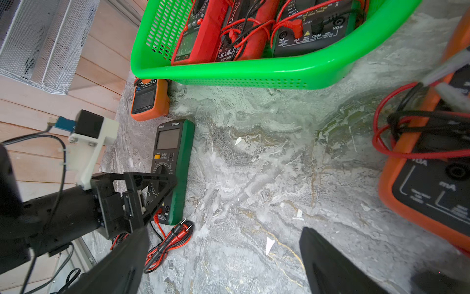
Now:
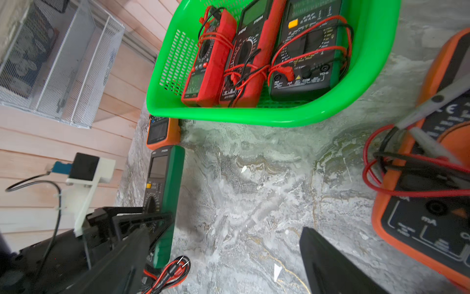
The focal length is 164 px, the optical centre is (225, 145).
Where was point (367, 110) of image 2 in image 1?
[380, 74]
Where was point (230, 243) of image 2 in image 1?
[220, 217]
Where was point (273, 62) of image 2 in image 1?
[279, 17]
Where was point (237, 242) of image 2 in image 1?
[228, 216]
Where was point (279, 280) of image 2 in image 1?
[271, 254]
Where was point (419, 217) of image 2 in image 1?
[436, 183]
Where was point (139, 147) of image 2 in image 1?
[123, 120]
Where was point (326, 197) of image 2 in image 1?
[327, 168]
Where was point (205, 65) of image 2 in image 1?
[199, 21]
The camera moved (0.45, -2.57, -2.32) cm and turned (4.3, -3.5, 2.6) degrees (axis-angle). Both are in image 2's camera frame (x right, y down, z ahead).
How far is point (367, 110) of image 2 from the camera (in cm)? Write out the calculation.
In image 1: (380, 74)
Lens distortion: small, but non-square pixels can throw off triangulation
Depth ≈ 19.1 cm
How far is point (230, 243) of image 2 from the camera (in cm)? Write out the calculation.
In image 1: (220, 217)
Lens distortion: small, but non-square pixels can throw off triangulation
Depth ≈ 25.5 cm
